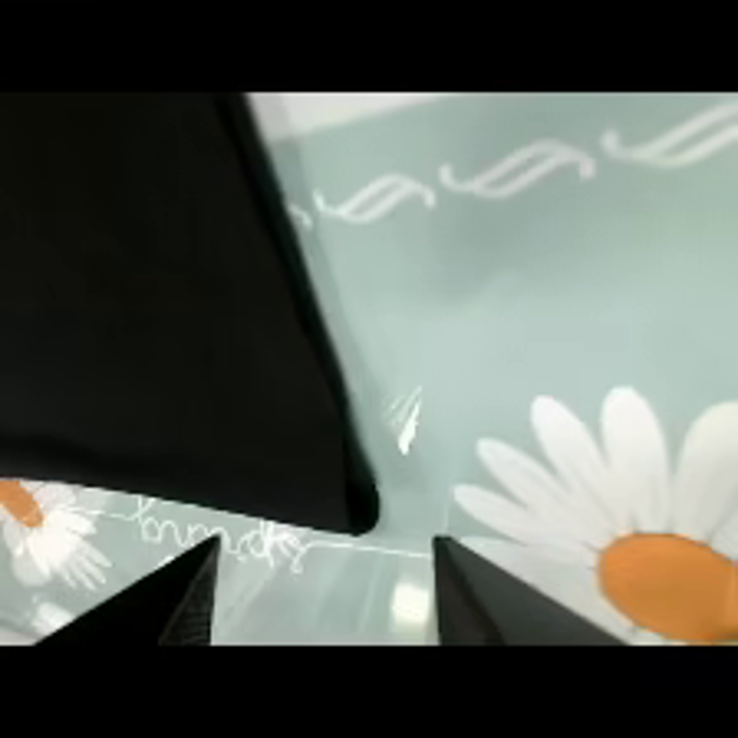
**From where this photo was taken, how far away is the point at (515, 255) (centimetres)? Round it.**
17

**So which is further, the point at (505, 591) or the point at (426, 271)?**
point at (426, 271)

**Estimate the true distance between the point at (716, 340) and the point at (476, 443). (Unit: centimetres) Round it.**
7

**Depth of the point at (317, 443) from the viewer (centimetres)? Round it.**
24

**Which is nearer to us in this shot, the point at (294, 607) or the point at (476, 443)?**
point at (476, 443)

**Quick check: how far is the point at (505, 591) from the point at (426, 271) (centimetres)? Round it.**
8

